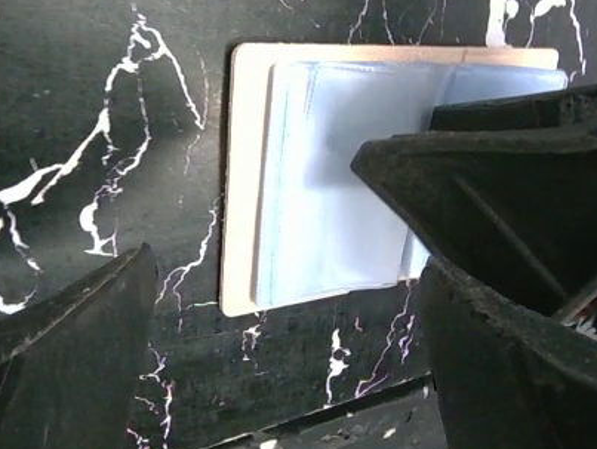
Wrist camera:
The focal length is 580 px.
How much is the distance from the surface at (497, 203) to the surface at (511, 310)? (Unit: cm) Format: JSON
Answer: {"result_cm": 7.4}
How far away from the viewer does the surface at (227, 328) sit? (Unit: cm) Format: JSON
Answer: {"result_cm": 23.4}
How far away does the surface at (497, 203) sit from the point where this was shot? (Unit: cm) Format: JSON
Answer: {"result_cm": 17.0}
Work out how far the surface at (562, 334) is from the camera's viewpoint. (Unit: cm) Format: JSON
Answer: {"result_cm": 9.2}
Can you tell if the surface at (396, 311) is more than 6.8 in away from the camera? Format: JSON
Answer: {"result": true}
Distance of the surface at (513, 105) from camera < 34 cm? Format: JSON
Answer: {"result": true}
